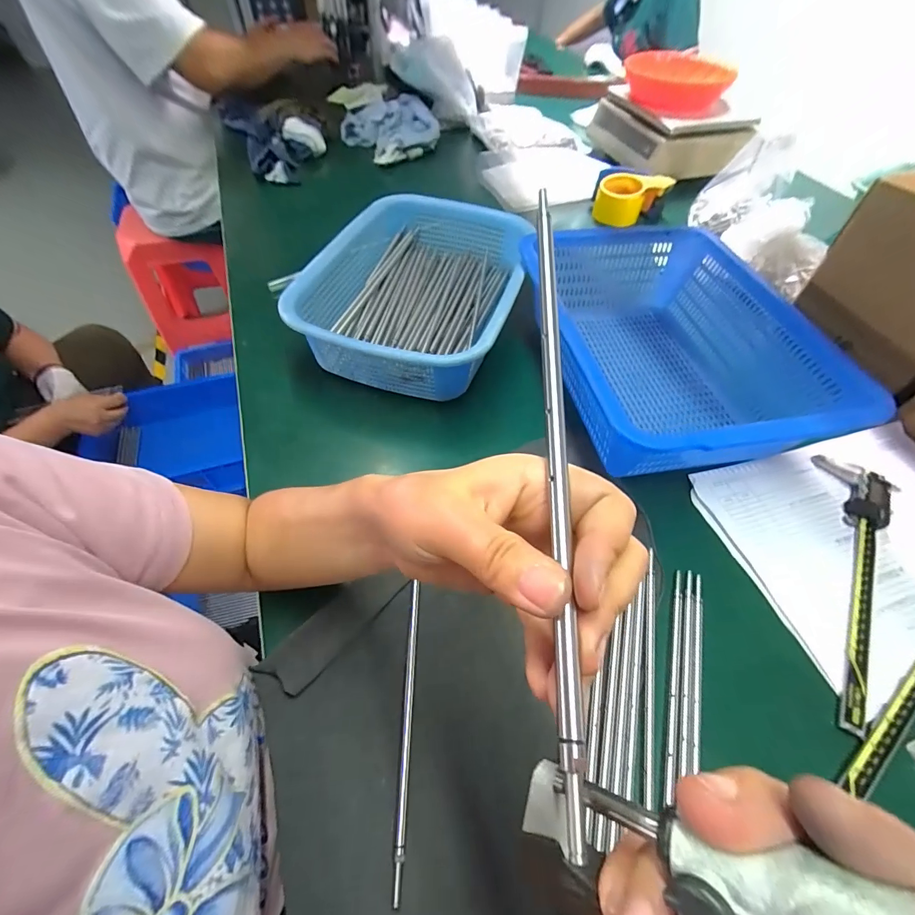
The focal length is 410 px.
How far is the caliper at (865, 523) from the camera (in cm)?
37.4
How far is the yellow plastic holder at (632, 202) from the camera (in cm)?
77.8
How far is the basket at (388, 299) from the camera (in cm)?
54.4
